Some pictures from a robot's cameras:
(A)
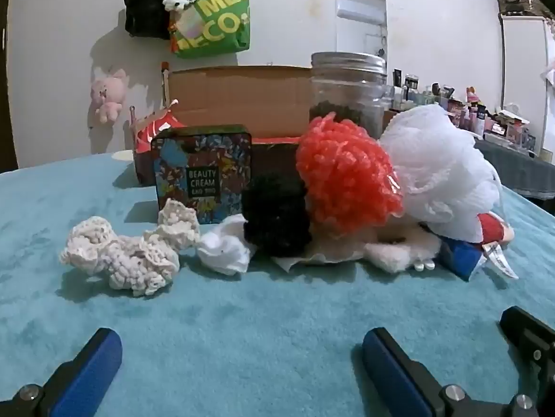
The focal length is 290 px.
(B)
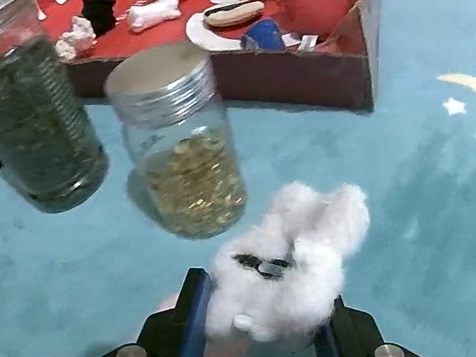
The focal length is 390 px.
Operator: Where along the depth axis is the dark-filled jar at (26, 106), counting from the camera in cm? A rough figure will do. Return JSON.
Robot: {"answer_cm": 16}
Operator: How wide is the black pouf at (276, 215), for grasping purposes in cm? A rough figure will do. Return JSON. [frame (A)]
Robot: {"answer_cm": 3}
